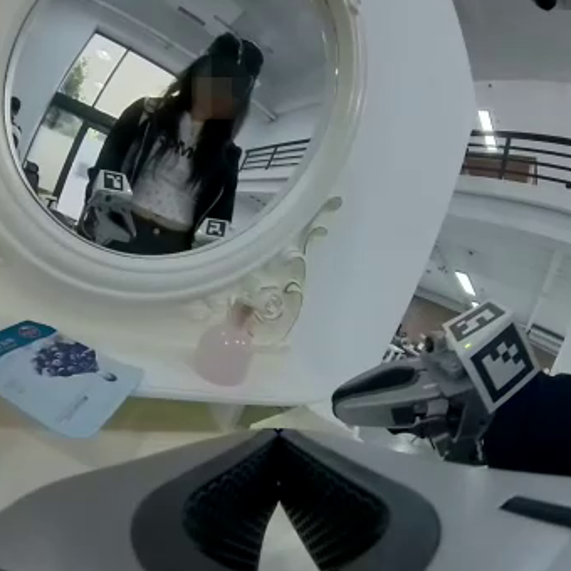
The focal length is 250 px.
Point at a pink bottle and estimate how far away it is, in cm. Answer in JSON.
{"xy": [227, 348], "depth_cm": 31.0}
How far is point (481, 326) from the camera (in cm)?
19.2
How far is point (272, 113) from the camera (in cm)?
34.3
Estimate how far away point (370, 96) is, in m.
0.402
